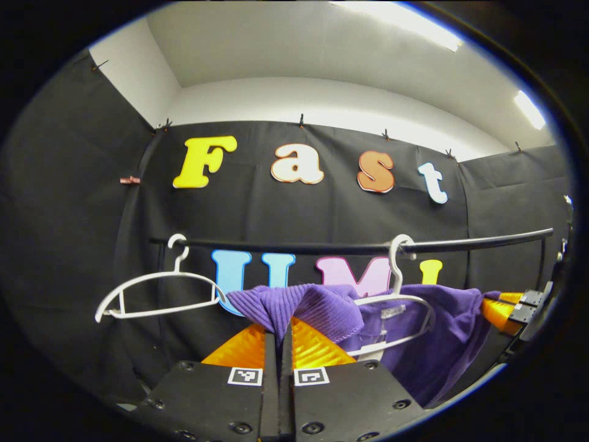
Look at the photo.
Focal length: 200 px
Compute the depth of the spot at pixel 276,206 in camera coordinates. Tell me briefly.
The spot at pixel 276,206 sits about 32.6 inches away.
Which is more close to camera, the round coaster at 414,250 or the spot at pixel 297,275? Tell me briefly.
I can't see the round coaster here.
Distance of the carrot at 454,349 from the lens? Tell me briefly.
I can't find the carrot in this picture.
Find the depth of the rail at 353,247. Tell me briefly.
Roughly 10.3 inches from the viewpoint.
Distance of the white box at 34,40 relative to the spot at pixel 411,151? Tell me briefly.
I don't see the white box anywhere in the frame.
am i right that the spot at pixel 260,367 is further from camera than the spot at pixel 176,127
Nope
